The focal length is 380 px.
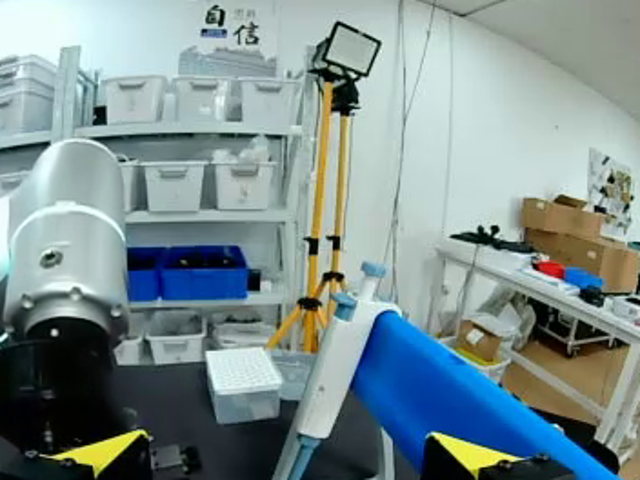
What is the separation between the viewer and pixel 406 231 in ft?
8.99

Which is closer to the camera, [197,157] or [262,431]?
[262,431]

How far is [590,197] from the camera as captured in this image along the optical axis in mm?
3431

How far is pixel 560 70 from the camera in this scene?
120.66 inches

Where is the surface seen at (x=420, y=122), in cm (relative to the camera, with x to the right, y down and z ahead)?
(73.1, -86.5, 264.0)

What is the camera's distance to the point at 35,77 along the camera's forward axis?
4.610ft

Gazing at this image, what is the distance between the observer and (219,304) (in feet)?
5.81

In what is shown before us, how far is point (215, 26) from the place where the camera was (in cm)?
208.1

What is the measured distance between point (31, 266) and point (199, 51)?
2.29 meters

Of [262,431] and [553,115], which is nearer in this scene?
[262,431]

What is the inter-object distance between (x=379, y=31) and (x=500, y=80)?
3.871ft

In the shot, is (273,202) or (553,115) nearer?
(273,202)

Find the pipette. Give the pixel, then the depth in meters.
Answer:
(330,377), 0.274 meters

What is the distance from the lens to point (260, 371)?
0.56 metres

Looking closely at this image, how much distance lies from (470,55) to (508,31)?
0.53 m

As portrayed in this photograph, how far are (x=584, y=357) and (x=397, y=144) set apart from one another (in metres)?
2.29

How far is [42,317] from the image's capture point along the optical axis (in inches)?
7.02

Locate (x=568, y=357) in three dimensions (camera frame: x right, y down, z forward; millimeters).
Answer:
(2039, 846, 2534)
